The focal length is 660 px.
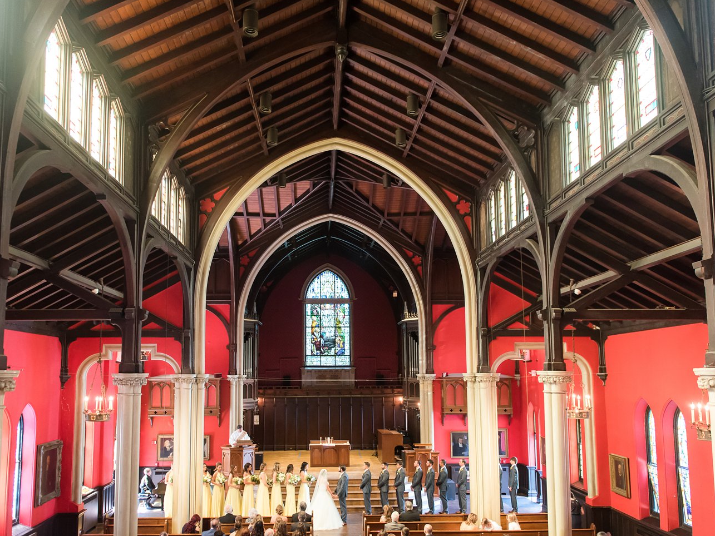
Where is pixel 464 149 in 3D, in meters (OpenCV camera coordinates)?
(2.78, -3.08, 17.20)

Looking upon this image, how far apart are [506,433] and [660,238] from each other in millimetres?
14093

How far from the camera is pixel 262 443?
30782 mm

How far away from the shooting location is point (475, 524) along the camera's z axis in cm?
1463

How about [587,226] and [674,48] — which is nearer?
[674,48]

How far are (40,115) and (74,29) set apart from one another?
2.04 meters

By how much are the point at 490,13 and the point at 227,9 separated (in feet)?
15.0

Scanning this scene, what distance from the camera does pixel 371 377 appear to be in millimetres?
33391

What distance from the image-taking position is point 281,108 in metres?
16.8

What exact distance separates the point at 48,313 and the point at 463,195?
454 inches

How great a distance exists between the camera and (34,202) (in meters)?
11.3

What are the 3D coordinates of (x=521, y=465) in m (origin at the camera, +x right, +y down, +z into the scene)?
(6.13, 7.39, 24.88)

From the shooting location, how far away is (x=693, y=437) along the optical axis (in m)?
15.8

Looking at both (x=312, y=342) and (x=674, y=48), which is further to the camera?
(x=312, y=342)

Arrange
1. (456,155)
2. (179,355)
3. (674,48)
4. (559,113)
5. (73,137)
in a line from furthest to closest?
(179,355) → (456,155) → (559,113) → (73,137) → (674,48)

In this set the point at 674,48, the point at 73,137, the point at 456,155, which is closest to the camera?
the point at 674,48

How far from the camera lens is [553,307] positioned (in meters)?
13.0

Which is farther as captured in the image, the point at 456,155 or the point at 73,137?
the point at 456,155

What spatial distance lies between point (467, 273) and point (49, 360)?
12.9 meters

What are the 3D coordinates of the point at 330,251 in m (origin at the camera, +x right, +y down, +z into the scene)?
(-1.35, -0.86, 33.49)

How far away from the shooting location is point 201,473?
734 inches

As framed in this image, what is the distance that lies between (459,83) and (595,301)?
209 inches

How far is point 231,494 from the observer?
62.1ft
